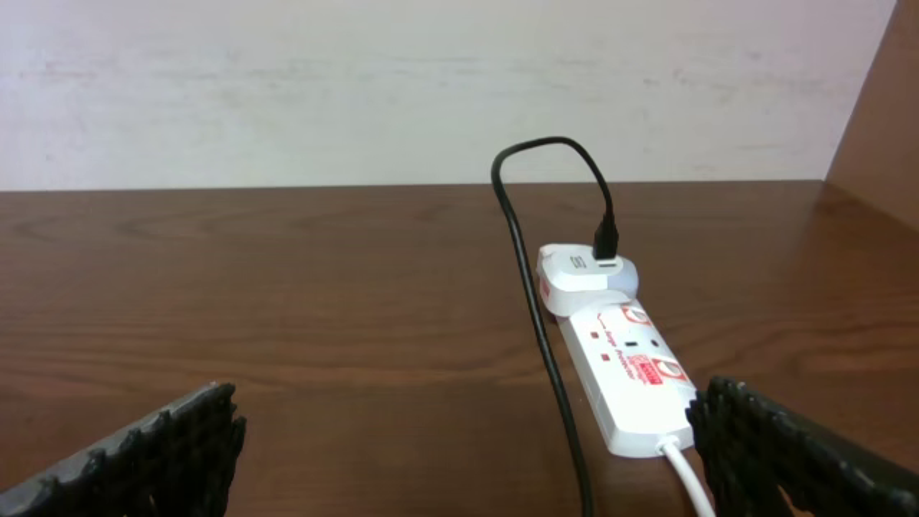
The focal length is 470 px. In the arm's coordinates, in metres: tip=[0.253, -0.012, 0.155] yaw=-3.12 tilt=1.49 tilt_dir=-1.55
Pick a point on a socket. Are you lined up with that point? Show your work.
Socket: at (629, 368)
Spot straight below the gripper: below the image
Offset right in the image ≈ 0.109 m
Offset up in the image ≈ 0.160 m
Image right, in the arm's axes = (cos(yaw), sin(yaw)) = (cos(-3.12), sin(-3.12)) = (-1.000, -0.022)
Image up, in the arm's axes = (-sin(yaw), cos(yaw)) = (0.022, -1.000)
Move = offset right × image right + offset up × image up = 0.109 × (-1.000, -0.022) + 0.160 × (0.022, -1.000) = (-0.105, -0.162) m
Target = tip + move = (0.253, -0.012) + (-0.105, -0.162) = (0.148, -0.174) m
Distance to move = √((-0.105)² + (-0.162)²) = 0.193 m
Lined up (within 0.02 m)? 0.193 ≥ 0.02, so no
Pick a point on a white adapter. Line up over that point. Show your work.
White adapter: at (588, 270)
Spot straight below the gripper: below the image
Offset right in the image ≈ 0.100 m
Offset up in the image ≈ 0.247 m
Image right, in the arm's axes = (cos(yaw), sin(yaw)) = (cos(-3.12), sin(-3.12)) = (-1.000, -0.022)
Image up, in the arm's axes = (-sin(yaw), cos(yaw)) = (0.022, -1.000)
Move = offset right × image right + offset up × image up = 0.100 × (-1.000, -0.022) + 0.247 × (0.022, -1.000) = (-0.095, -0.249) m
Target = tip + move = (0.253, -0.012) + (-0.095, -0.249) = (0.158, -0.261) m
Distance to move = √((-0.095)² + (-0.249)²) = 0.267 m
Lined up to begin with (within 0.02 m)? 0.267 ≥ 0.02, so no
